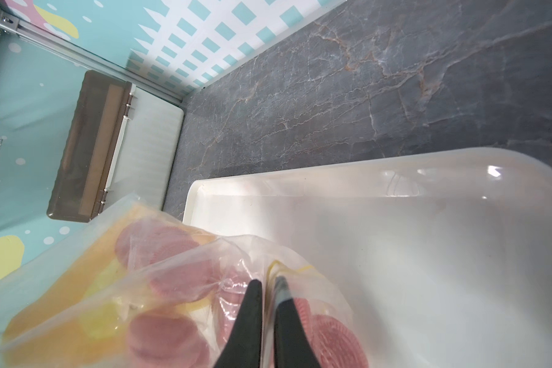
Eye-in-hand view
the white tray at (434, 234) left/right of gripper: right
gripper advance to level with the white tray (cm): 3
